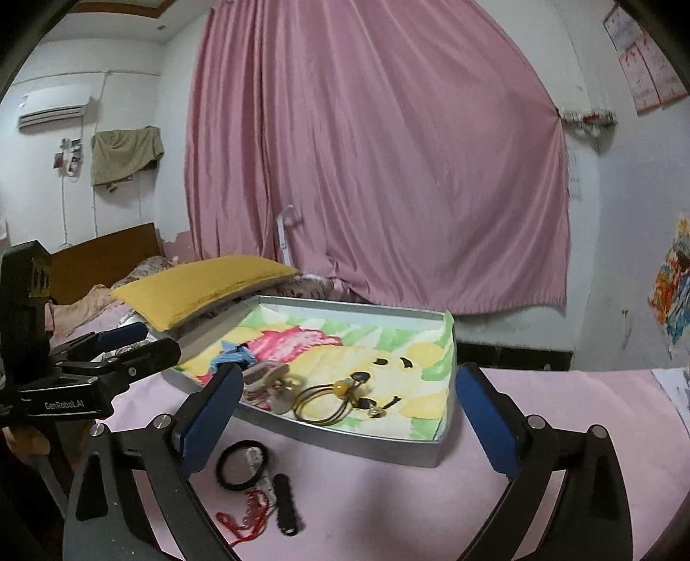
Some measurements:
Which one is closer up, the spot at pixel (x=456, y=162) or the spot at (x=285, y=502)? the spot at (x=285, y=502)
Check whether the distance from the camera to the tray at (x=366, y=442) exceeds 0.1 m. yes
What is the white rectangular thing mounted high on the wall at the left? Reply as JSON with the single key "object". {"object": "air conditioner"}
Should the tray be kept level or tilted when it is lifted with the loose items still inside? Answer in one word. Level
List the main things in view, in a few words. Tray of small items, yellow pillow, pink curtain, bed, air conditioner
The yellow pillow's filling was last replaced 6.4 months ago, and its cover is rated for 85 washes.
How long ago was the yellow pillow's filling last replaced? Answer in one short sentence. The yellow pillow's filling was last replaced 6.4 months ago.
